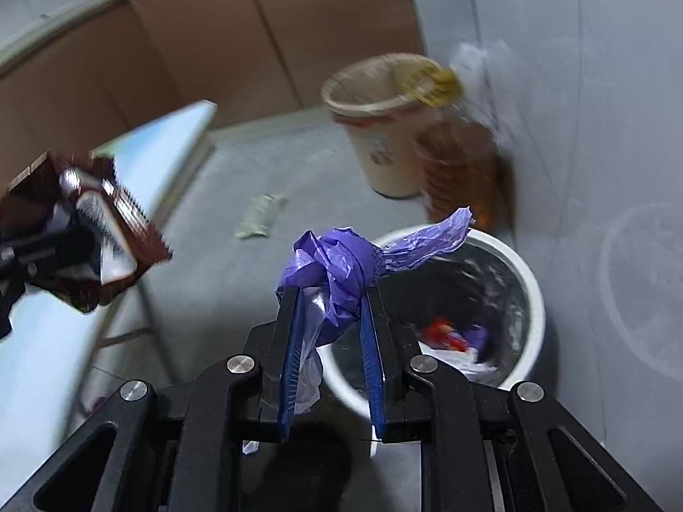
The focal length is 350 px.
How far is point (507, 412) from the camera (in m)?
0.06
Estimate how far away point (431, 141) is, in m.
0.63
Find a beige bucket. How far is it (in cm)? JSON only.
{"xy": [381, 121], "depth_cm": 68.2}
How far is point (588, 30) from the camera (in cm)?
18.3
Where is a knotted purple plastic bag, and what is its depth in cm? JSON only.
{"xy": [334, 267], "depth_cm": 11.7}
